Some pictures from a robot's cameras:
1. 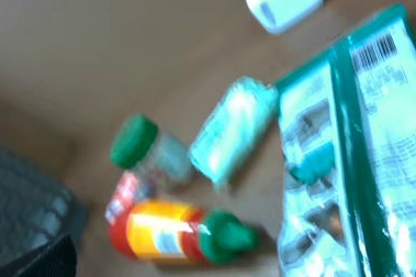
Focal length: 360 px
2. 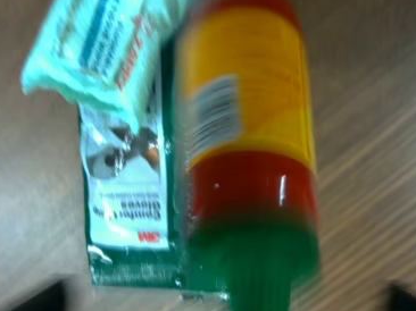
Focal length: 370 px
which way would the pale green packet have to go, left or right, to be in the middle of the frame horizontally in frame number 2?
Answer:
right
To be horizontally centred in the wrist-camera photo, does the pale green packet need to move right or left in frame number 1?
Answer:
left
